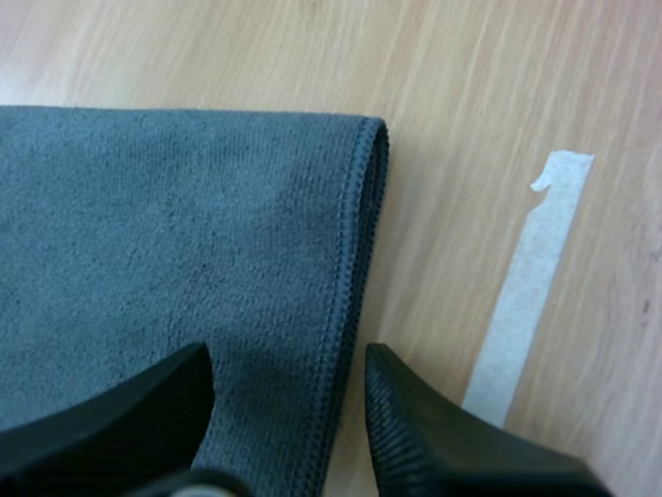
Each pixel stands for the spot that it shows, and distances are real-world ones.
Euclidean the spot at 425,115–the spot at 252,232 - 6.9 centimeters
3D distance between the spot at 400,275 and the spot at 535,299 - 3.8 centimeters
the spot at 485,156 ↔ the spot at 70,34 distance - 20.6 centimeters
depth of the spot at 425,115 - 13.0 centimeters
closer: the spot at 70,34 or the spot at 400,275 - the spot at 400,275
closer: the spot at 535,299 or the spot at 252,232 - the spot at 535,299
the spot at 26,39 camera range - 20.5 centimeters
